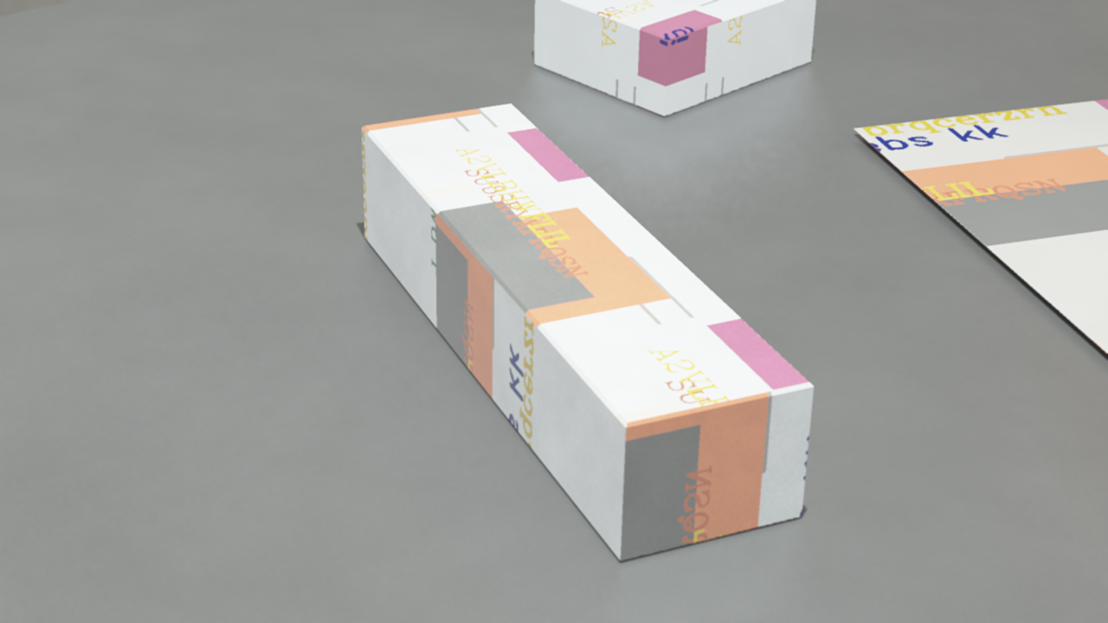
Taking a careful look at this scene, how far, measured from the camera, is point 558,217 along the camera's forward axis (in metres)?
0.53

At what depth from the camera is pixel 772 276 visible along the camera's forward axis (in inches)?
22.75

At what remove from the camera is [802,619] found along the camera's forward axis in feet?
1.43

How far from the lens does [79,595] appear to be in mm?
437

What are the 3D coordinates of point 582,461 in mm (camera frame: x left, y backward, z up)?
(-7, -462, -35)

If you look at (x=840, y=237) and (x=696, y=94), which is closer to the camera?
(x=840, y=237)

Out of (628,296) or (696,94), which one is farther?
(696,94)

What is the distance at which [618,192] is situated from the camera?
626 millimetres

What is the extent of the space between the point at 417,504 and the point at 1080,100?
1.111 ft

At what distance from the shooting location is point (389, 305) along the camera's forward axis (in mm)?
558

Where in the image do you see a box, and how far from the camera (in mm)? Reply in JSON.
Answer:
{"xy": [587, 332], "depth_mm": 470}

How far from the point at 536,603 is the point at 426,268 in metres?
0.13

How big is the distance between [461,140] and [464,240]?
6.4 cm

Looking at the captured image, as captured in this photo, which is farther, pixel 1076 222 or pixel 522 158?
pixel 1076 222

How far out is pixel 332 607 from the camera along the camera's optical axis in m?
0.43

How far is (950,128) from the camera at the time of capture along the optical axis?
670mm

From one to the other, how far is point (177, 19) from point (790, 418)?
386 mm

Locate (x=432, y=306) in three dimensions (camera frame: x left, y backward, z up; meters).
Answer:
(0.033, -0.545, 0.001)
